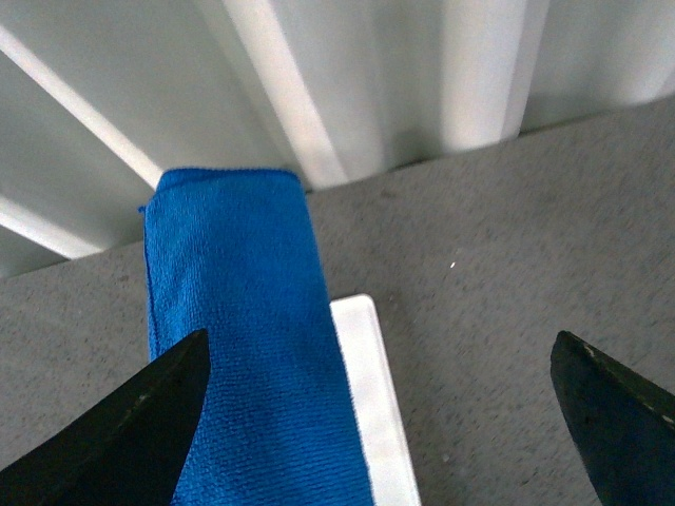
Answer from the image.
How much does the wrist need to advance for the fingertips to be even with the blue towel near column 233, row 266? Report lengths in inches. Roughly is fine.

The blue towel near column 233, row 266 is 4 in ahead.

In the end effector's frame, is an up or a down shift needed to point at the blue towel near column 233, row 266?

Move down.

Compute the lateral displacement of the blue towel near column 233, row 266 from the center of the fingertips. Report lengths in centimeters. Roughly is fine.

Just about 6 cm to the left.

